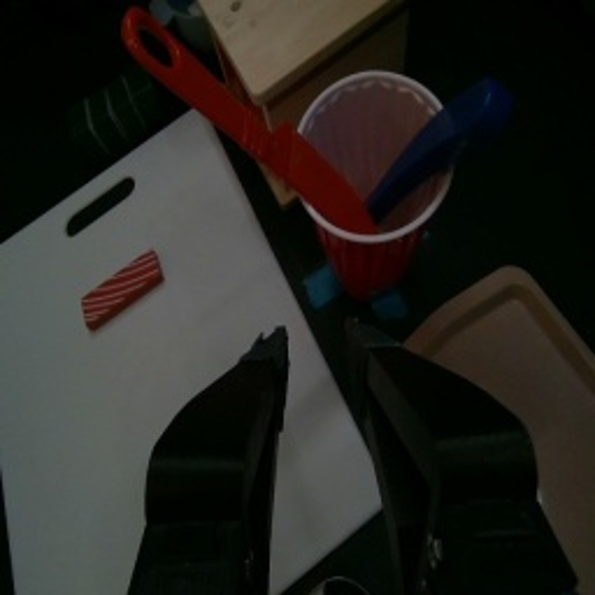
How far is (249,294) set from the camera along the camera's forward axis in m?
0.33

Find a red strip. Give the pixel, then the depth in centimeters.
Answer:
(124, 291), 34.2 centimeters

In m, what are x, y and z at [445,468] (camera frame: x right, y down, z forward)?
(0.028, 0.025, 0.070)

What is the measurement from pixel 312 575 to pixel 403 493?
7.19 inches

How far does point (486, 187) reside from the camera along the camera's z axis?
33.1 centimetres

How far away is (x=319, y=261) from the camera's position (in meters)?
0.34

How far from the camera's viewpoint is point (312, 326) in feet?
1.03

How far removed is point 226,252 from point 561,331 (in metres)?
0.28

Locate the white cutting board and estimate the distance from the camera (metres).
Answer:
(140, 398), 0.317 metres

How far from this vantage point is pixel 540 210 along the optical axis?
31.5cm

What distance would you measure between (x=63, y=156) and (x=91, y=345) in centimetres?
20.6

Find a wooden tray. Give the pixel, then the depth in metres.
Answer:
(498, 352), 0.281 metres

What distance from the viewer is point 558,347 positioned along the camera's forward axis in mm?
273

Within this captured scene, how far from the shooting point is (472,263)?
1.014 feet

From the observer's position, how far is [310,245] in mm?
343

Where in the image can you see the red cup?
(373, 175)

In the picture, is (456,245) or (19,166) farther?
(19,166)

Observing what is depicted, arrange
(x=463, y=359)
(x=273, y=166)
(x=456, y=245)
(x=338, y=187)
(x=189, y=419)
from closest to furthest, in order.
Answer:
(x=189, y=419) → (x=273, y=166) → (x=338, y=187) → (x=463, y=359) → (x=456, y=245)

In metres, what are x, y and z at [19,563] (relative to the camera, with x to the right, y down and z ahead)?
(-0.222, 0.160, 0.288)

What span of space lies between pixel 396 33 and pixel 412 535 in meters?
0.30

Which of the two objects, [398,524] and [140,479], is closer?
[398,524]
